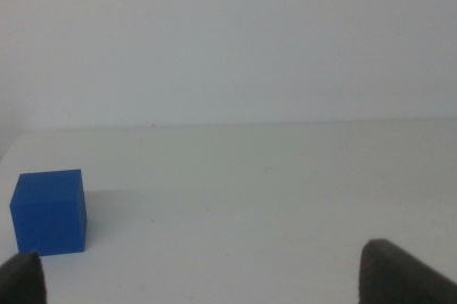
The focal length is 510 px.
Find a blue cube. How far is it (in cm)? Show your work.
Position in the image: (47, 203)
Opposite edges: (45, 171), (51, 254)
Apparent span = sqrt((51 - 45)**2 + (254 - 171)**2) = 83 px
Actual span ~ 6.9 cm
Depth = focal length * actual span / apparent span = 510 * 6.9 / 83 = 42.4 cm
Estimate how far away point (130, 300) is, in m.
0.375
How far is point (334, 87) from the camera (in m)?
0.633
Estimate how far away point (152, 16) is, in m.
0.596
